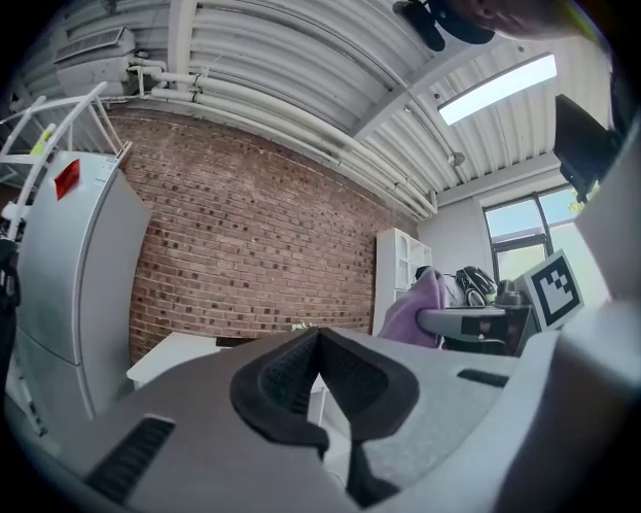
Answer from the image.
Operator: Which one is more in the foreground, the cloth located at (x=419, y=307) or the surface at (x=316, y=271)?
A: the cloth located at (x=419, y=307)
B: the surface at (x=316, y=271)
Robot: A: the cloth located at (x=419, y=307)
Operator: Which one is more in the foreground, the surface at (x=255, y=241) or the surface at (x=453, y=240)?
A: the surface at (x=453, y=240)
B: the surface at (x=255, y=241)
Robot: B: the surface at (x=255, y=241)
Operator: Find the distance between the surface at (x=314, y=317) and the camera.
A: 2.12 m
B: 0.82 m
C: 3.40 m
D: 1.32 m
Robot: D: 1.32 m
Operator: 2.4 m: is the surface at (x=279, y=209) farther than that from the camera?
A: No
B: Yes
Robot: A: No
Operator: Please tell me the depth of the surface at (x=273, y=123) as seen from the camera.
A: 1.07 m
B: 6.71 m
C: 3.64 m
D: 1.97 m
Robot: A: 1.07 m
